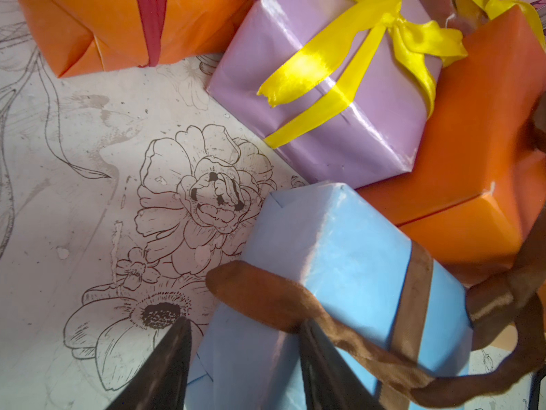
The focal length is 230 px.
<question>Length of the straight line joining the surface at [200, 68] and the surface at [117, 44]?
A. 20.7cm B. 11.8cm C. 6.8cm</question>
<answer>C.</answer>
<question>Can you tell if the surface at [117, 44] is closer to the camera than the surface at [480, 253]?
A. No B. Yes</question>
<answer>B.</answer>
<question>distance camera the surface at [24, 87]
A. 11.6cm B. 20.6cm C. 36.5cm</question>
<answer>A.</answer>
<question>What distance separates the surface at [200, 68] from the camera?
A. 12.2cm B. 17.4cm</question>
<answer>B.</answer>
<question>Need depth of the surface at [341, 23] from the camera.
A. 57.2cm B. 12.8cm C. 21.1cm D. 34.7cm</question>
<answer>B.</answer>
